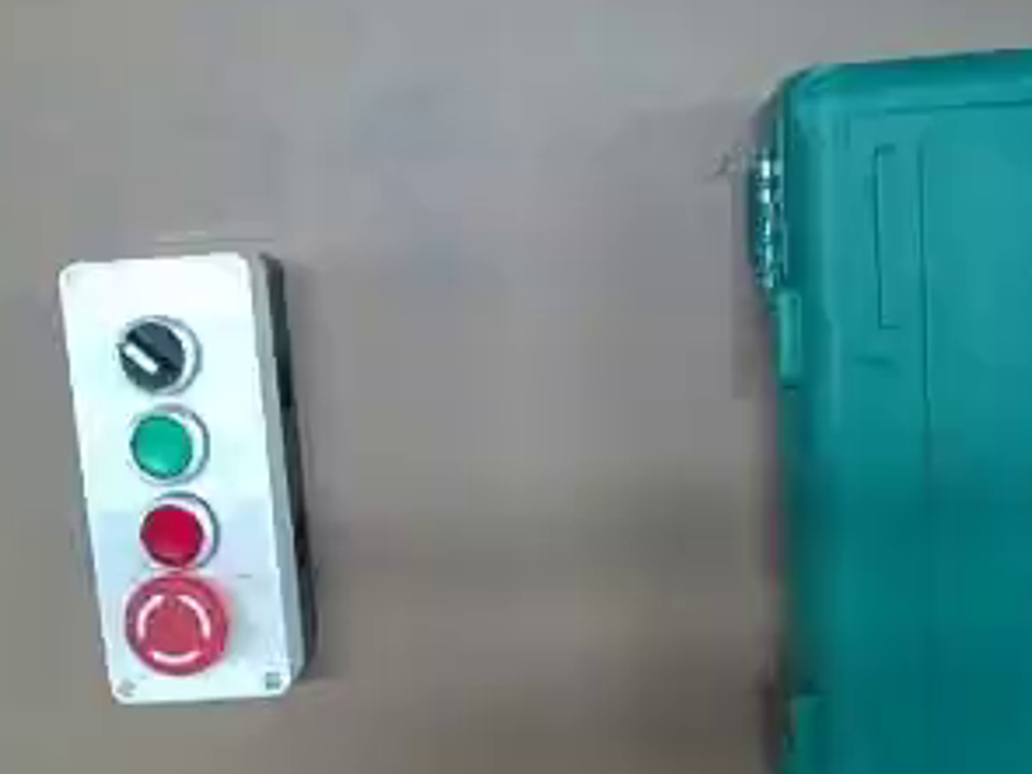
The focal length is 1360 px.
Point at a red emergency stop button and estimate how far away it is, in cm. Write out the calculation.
Position in the image: (180, 625)
Opposite edges: (127, 625), (229, 625)
Apparent span = 229 - 127 = 102 px
Real span ≈ 3.7 cm
Depth = focal length * real span / apparent span = 1360 * 3.7 / 102 = 49.3 cm
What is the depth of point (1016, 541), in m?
0.50
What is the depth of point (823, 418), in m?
0.50
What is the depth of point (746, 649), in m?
0.59
